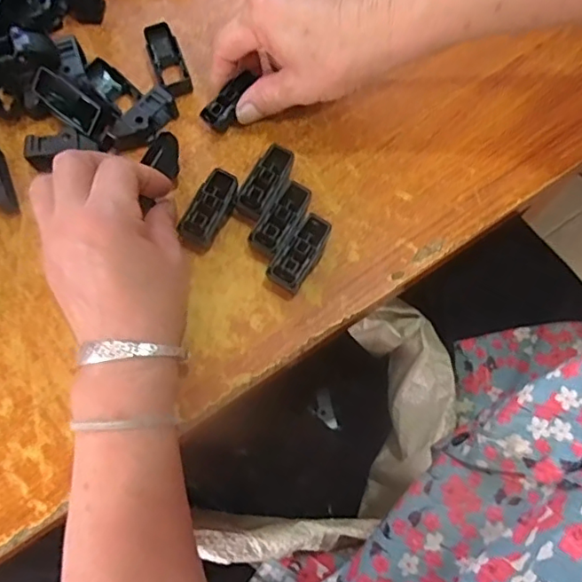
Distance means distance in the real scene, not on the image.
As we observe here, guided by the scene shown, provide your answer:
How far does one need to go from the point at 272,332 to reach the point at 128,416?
108 mm

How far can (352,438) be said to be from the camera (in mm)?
591

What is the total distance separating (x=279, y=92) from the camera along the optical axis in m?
0.35

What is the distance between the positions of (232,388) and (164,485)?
0.08 m

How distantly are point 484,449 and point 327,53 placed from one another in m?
0.24

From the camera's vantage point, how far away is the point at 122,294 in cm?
29.8

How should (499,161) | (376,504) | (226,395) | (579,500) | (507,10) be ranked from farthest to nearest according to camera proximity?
1. (376,504)
2. (499,161)
3. (226,395)
4. (507,10)
5. (579,500)

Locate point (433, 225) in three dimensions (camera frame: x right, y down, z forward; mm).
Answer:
(96, -44, 375)

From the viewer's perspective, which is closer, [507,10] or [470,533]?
[507,10]

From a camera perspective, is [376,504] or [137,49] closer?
[137,49]

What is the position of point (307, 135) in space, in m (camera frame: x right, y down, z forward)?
(0.012, -0.111, 0.396)

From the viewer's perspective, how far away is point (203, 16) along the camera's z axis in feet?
1.39

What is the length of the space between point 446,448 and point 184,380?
0.17m

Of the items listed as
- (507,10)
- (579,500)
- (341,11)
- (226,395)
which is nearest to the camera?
(579,500)

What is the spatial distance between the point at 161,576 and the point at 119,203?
0.619 ft

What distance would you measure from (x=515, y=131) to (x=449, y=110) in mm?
48

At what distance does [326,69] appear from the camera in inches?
12.61

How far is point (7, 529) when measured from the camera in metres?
0.32

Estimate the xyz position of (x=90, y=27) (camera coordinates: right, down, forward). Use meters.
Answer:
(-0.153, -0.200, 0.424)

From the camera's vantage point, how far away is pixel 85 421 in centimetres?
28.9

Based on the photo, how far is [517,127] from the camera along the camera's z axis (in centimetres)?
39.6

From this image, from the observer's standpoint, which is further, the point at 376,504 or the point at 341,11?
the point at 376,504

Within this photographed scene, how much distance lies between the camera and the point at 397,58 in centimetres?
30.8
